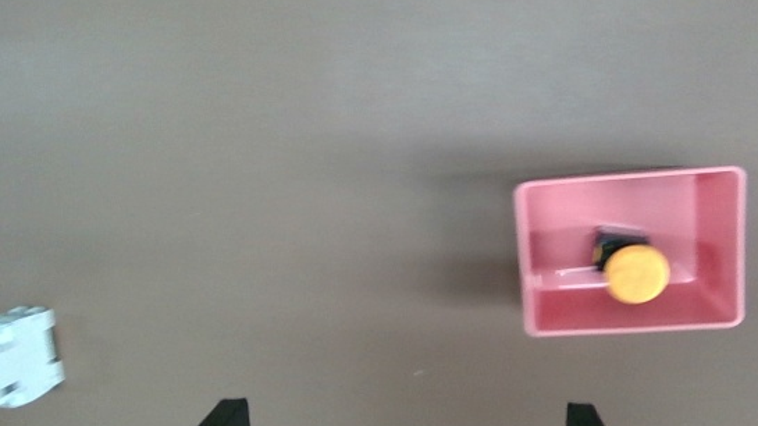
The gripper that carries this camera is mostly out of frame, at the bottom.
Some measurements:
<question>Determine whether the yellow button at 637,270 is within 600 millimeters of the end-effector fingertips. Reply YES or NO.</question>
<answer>YES.</answer>
